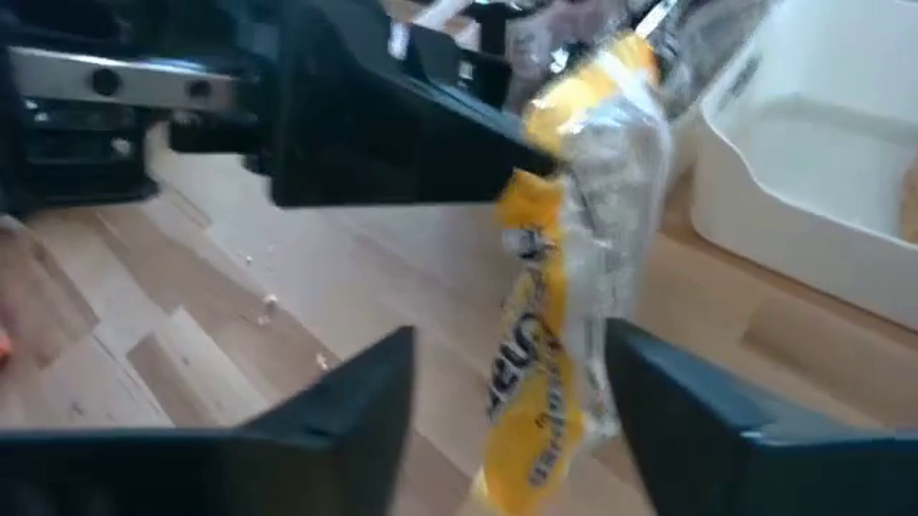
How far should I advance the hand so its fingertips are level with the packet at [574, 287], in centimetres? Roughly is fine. 1 centimetre.
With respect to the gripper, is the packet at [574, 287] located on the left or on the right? Right.
